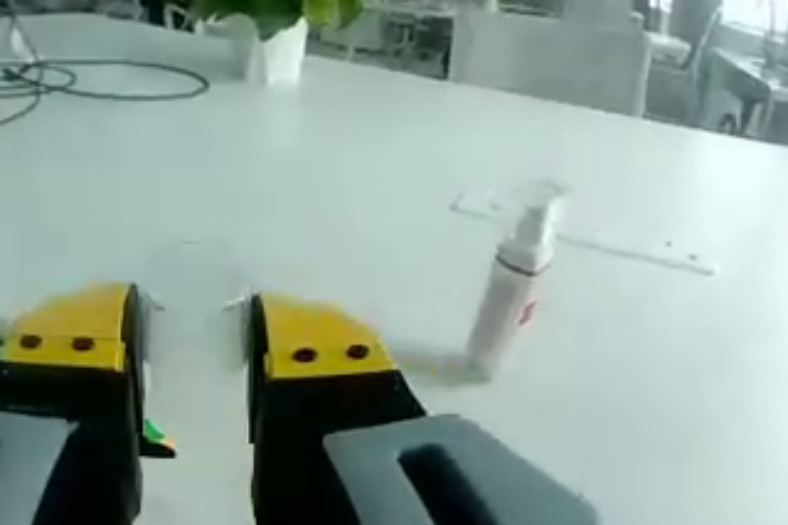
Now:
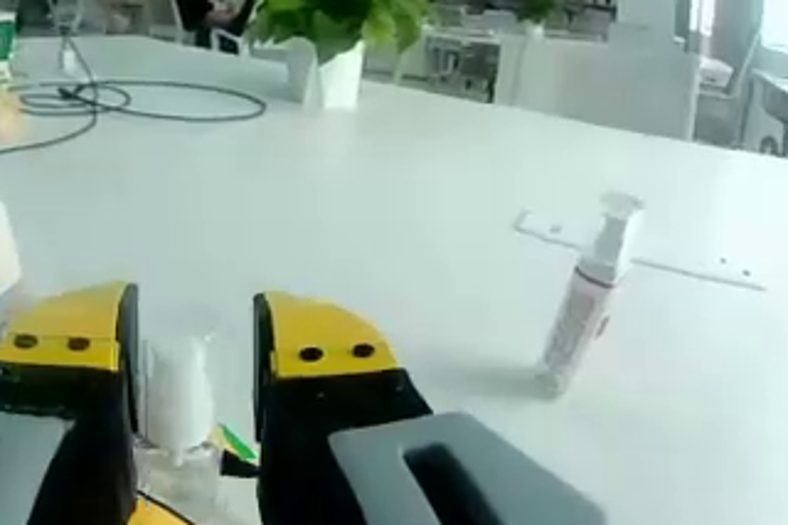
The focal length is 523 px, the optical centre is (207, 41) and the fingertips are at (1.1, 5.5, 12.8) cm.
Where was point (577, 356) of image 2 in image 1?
[502, 342]
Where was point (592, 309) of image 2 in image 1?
[514, 296]
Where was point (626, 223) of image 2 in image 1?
[547, 211]
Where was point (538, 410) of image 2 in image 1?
[470, 394]
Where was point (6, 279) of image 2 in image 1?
out of view
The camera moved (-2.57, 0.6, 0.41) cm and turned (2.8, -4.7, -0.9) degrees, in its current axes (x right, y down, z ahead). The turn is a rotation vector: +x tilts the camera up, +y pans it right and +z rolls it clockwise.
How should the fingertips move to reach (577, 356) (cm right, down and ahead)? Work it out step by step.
Same point in image 1: (502, 342)
Lens distortion: too large to triangulate
Depth ~ 19.4 cm
Right of the camera ~ 20.4 cm
Down from the camera ~ 17.4 cm
Offset = (right, down, depth) - fingertips = (20.4, 17.4, 19.4) - (1.1, 5.5, 12.8) = (19.3, 11.9, 6.6) cm
Between the fingers? no
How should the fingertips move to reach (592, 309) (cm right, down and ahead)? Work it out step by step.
Same point in image 1: (514, 296)
Lens distortion: too large to triangulate
Depth ~ 19.2 cm
Right of the camera ~ 20.3 cm
Down from the camera ~ 14.1 cm
Offset = (right, down, depth) - fingertips = (20.3, 14.1, 19.2) - (1.1, 5.5, 12.8) = (19.2, 8.6, 6.4) cm
Between the fingers? no
